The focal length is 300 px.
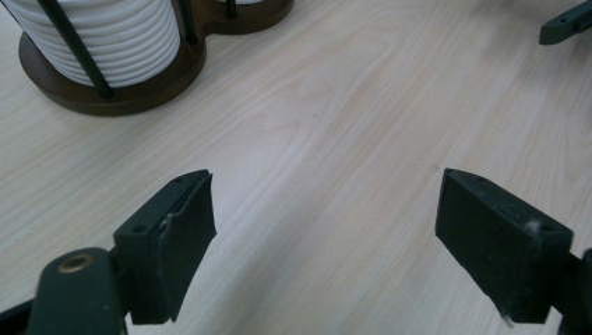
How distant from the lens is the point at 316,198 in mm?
175

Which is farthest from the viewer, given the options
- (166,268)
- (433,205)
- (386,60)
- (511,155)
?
(386,60)

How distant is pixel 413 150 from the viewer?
200 mm

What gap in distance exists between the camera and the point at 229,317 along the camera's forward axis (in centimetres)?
14.1

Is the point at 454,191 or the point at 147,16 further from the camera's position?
the point at 147,16

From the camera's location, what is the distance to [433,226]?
17.7 cm

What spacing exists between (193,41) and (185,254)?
0.555ft

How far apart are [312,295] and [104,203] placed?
11.7 centimetres

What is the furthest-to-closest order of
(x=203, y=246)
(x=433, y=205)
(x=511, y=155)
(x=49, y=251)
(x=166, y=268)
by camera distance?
(x=511, y=155) > (x=433, y=205) > (x=49, y=251) > (x=203, y=246) > (x=166, y=268)

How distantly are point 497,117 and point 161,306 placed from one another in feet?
0.82

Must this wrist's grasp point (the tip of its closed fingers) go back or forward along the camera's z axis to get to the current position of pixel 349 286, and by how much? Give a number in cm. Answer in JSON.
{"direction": "forward", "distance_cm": 4.1}

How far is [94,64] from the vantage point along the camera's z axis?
15.5 cm

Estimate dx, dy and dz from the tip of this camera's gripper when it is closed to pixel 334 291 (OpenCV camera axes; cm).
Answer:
(1.0, 5.5, 3.9)

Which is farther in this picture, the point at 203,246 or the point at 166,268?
the point at 203,246

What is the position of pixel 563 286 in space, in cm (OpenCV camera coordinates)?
(5.5, 2.5, 6.3)

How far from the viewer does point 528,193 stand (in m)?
0.20

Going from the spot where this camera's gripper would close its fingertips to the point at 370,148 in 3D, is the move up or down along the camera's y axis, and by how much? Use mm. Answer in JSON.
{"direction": "up", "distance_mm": 20}

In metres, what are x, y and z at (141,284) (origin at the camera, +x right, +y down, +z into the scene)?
(-0.034, 0.025, 0.065)

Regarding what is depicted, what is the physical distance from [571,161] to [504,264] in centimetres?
21.2

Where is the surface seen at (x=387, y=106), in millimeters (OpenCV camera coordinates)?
(65, -43, 215)

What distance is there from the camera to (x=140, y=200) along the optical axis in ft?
0.53

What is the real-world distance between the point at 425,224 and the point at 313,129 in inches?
3.50

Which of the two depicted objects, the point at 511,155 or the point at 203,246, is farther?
the point at 511,155

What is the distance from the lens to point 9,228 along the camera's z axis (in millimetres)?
145

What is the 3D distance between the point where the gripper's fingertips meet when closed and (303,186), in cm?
6.4

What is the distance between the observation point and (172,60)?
0.19 meters

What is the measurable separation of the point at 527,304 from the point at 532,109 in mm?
230
